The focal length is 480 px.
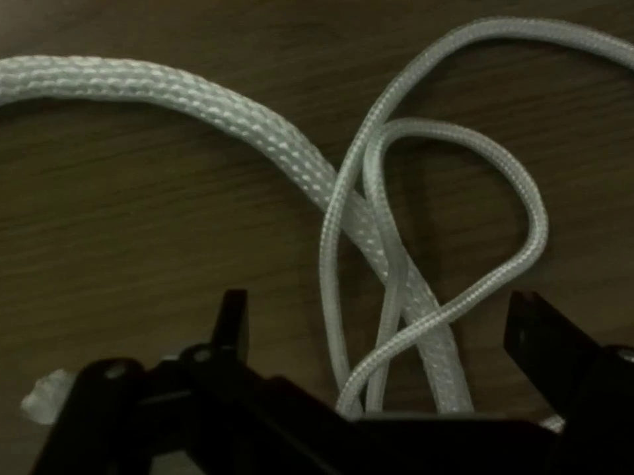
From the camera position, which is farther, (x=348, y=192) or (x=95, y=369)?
(x=348, y=192)

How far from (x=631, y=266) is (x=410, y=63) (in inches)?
4.22

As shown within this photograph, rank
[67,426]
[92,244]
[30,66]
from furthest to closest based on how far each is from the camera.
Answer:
[92,244] → [30,66] → [67,426]

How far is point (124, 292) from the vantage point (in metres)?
0.175

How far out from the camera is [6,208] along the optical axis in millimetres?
166

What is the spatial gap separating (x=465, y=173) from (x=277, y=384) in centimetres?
10.8

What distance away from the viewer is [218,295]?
0.177m

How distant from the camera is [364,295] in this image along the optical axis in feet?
0.585

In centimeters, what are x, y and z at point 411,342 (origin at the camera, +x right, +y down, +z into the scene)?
(3.3, 3.7, 17.4)

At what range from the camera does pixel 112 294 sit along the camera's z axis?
175 mm

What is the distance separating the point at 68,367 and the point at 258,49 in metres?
0.137

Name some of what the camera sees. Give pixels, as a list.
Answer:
- thin cord (530,30)
- thick rope (259,125)

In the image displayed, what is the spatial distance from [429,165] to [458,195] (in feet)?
0.048

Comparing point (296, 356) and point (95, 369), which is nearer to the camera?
point (95, 369)

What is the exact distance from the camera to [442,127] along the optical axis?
6.40 inches

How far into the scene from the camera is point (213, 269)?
174 mm

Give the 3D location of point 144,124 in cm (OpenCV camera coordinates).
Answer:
(-5.9, -3.9, 16.2)

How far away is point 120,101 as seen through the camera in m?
0.159
